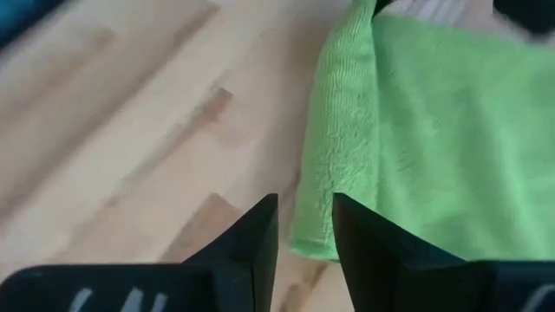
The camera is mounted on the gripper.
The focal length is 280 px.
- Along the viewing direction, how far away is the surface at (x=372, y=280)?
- ~2.8 in
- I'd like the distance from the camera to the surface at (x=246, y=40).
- ~8.6 in
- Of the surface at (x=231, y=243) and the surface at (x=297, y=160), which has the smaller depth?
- The surface at (x=231, y=243)
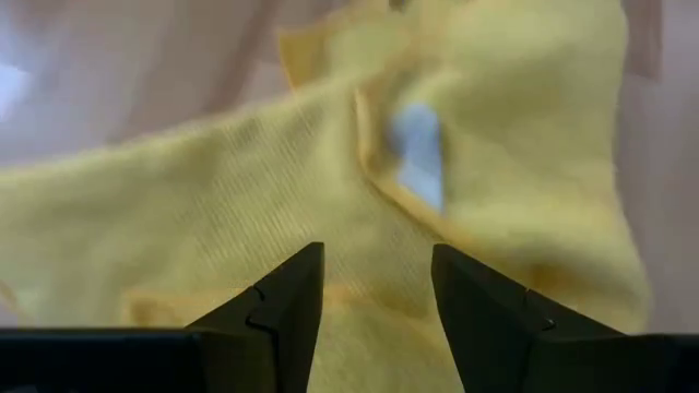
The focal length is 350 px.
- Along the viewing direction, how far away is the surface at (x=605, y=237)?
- ~5.2 in
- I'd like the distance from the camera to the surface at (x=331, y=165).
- ~5.6 in
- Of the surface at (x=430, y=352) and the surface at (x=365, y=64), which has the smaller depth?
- The surface at (x=430, y=352)
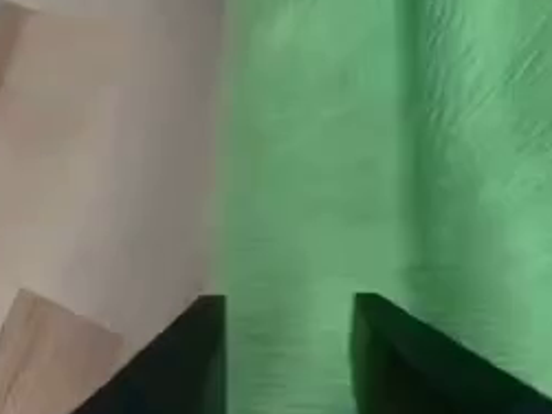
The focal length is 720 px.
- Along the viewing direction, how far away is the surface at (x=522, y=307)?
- ~5.3 in
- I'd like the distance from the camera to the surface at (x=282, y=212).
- ~5.5 in
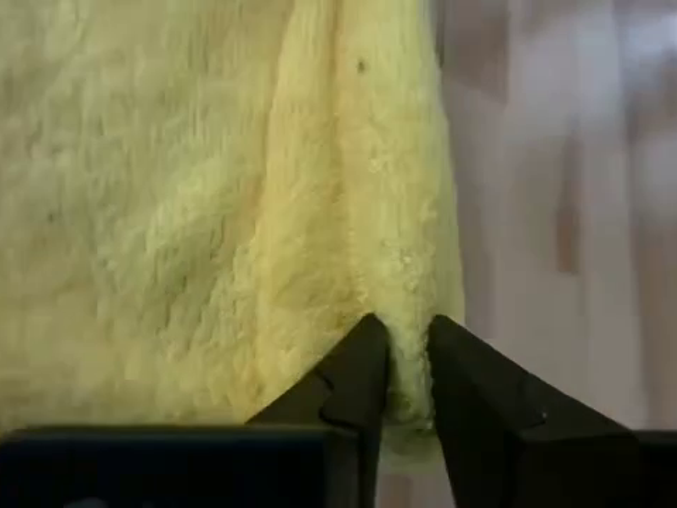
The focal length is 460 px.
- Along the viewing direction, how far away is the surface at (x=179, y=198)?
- ~4.3 in
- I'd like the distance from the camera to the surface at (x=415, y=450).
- ~3.7 in
